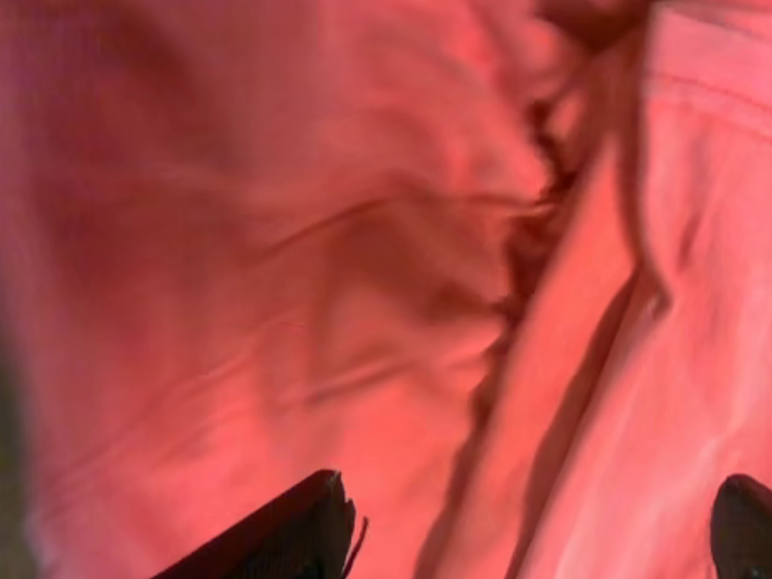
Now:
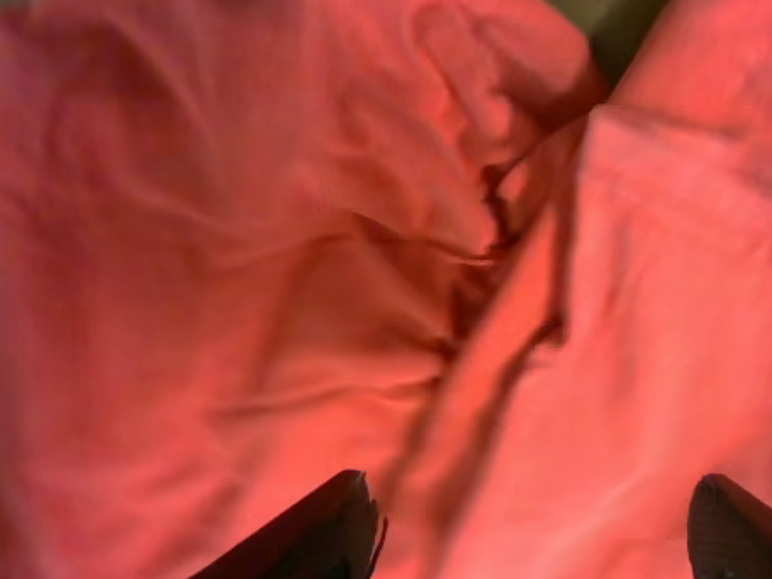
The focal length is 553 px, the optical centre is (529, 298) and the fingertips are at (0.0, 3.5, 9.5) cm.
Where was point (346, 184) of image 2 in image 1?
[380, 140]
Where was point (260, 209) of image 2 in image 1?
[291, 173]
